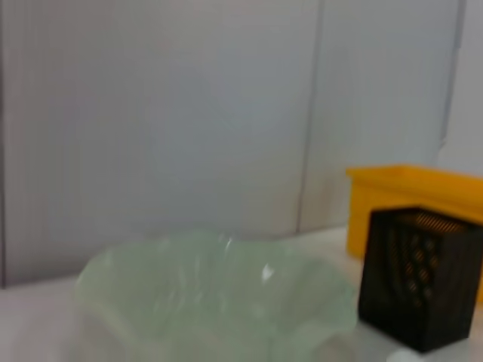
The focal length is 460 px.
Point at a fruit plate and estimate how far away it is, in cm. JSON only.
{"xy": [211, 301], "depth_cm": 43.6}
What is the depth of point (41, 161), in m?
0.447
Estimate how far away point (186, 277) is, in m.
0.442
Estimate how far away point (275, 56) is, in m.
0.598
